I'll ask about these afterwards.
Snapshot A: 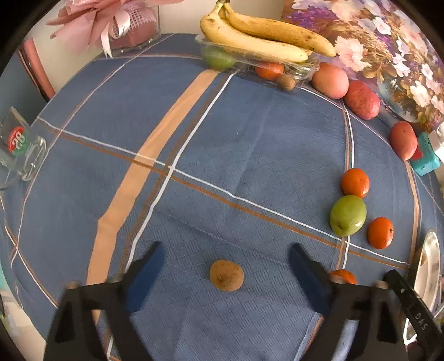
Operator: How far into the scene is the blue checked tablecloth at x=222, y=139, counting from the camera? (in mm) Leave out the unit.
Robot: 170
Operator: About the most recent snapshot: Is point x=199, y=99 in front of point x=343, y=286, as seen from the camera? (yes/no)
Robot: No.
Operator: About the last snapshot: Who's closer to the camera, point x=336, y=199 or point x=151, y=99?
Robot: point x=336, y=199
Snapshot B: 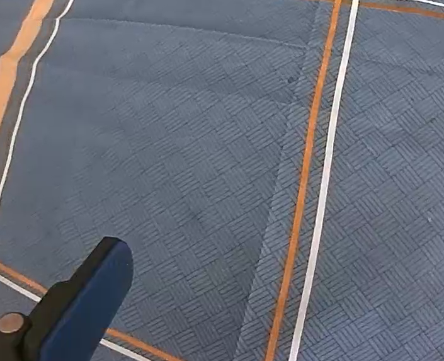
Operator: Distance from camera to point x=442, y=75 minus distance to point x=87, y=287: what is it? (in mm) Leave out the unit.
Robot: 76
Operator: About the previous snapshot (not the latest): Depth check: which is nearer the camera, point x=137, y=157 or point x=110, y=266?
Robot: point x=110, y=266
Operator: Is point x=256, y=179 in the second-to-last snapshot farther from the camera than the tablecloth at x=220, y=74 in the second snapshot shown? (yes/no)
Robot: No.
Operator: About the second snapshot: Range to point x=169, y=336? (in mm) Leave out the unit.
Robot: 174
